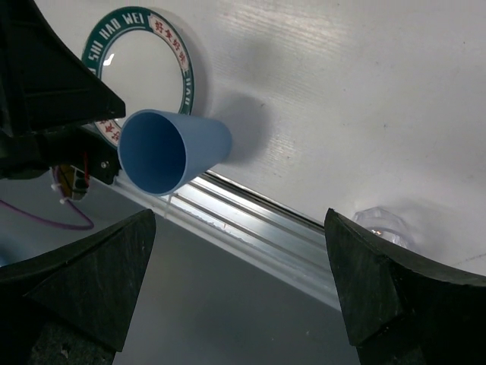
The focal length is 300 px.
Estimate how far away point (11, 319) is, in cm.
6.2
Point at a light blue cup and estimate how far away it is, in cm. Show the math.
Location: (165, 148)
Edges: (118, 146), (218, 162)
Size in the image = √((218 − 118)² + (162 − 146)²) = 101 px
Actual size ≈ 11.3 cm
Depth = focal length × actual size / size in the image = 300 × 11.3 / 101 = 33.6 cm
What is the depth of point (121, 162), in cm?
31.4
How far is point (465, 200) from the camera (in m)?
0.32
